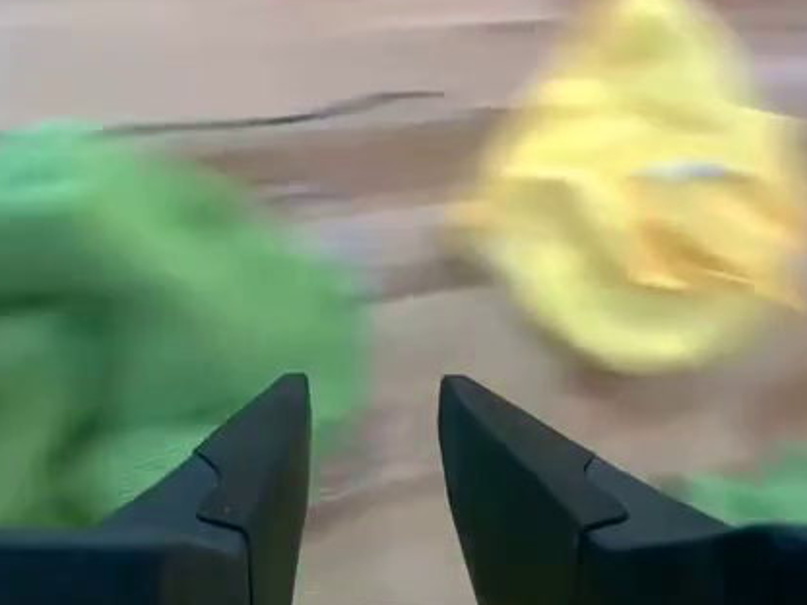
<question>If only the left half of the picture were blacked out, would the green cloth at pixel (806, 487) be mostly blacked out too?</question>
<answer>no</answer>
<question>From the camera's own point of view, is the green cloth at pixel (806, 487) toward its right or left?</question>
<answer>right</answer>
